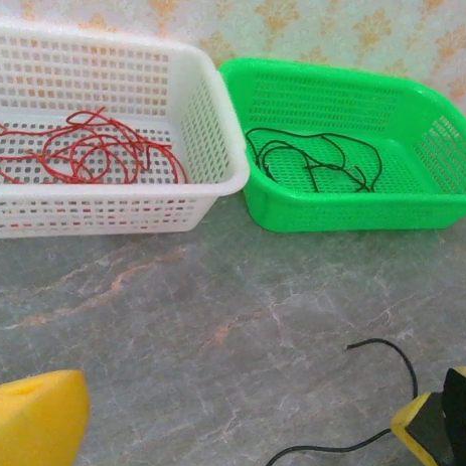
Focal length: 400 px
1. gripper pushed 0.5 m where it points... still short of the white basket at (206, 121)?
no
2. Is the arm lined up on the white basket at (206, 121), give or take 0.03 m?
no
